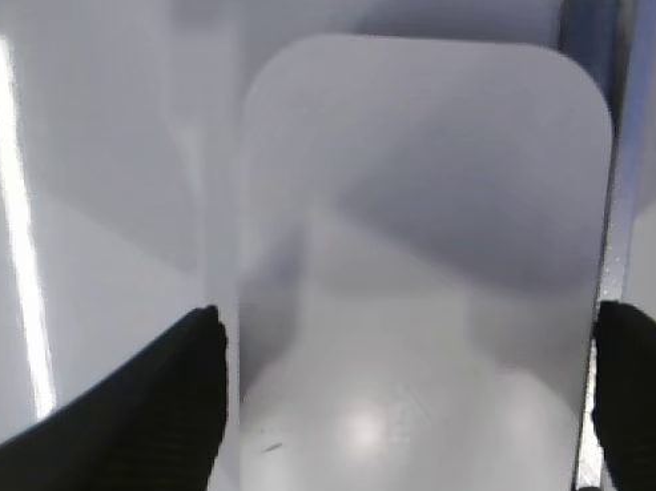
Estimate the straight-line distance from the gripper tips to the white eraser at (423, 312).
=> Roughly 0.012 m.
